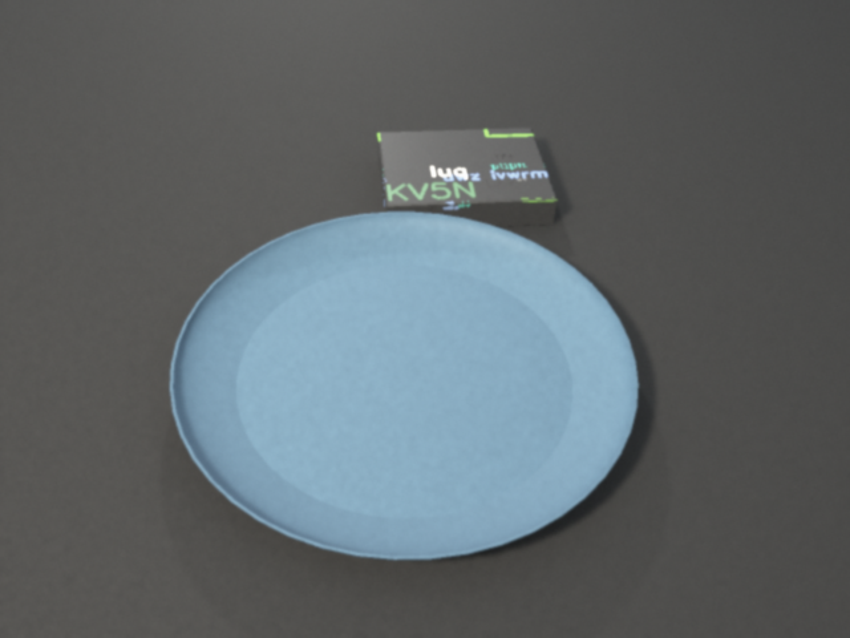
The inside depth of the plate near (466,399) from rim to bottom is 12 mm.
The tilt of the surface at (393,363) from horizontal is 0 degrees.
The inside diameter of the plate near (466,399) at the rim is 176 mm.
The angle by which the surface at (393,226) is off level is 36 degrees.
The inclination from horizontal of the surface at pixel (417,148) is 0 degrees.
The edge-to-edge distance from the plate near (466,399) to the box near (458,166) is 6 mm.
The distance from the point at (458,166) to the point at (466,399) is 140 mm.
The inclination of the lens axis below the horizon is 44 degrees.
